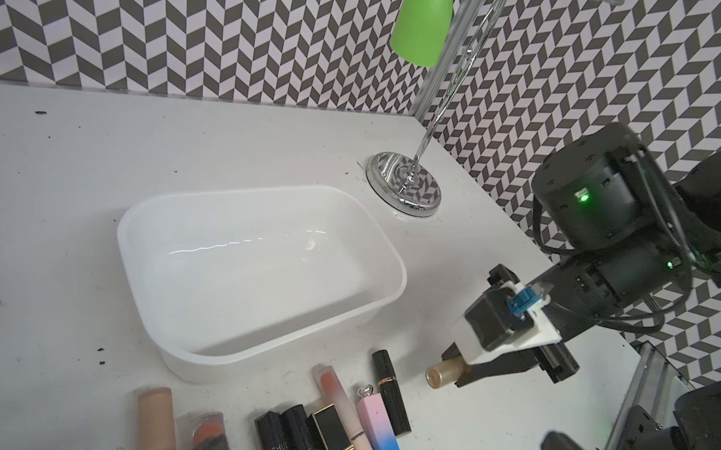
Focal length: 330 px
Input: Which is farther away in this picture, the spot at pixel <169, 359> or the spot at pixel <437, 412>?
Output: spot at pixel <437, 412>
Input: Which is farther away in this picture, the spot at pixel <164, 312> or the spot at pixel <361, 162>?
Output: spot at pixel <361, 162>
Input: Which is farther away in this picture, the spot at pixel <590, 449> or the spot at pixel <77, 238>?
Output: spot at pixel <590, 449>
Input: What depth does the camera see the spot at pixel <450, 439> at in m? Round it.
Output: 0.32
